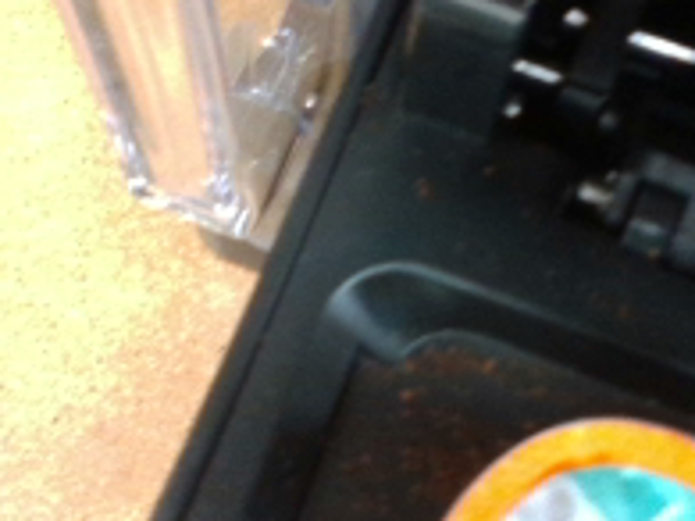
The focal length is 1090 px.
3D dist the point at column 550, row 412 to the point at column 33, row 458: 29.1cm.
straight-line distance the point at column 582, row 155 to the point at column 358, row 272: 3.1cm.
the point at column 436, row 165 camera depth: 12.2cm.
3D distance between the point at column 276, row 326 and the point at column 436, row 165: 2.6cm.
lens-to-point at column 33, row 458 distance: 37.8cm.
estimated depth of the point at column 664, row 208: 11.8cm.
